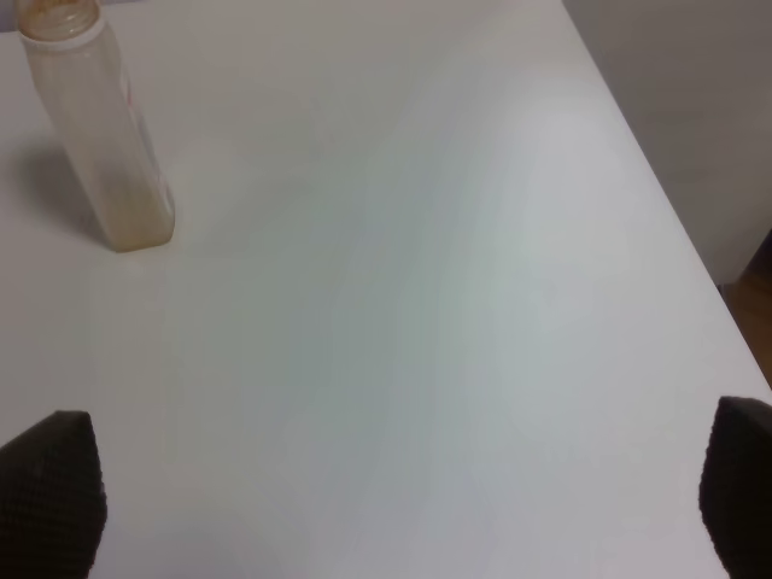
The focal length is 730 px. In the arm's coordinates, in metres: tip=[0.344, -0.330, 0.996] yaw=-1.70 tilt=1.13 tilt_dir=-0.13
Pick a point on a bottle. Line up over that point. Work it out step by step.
Bottle: pixel (74, 54)
Where the gripper would land: below the image
Error right in the image ≈ -0.147 m
Error up in the image ≈ 0.268 m
Image right, in the arm's axes = (cos(yaw), sin(yaw)) = (cos(-1.70), sin(-1.70)) = (-0.129, -0.992)
Image up, in the arm's axes = (-sin(yaw), cos(yaw)) = (0.992, -0.129)
Move = error right × image right + error up × image up = -0.147 × (-0.129, -0.992) + 0.268 × (0.992, -0.129) = (0.285, 0.111) m
Goal = tip + move = (0.344, -0.330) + (0.285, 0.111) = (0.629, -0.219) m
Distance to move = √(0.285² + 0.111²) = 0.306 m
Lined up before moving (within 0.02 m)? 0.306 ≥ 0.02, so no
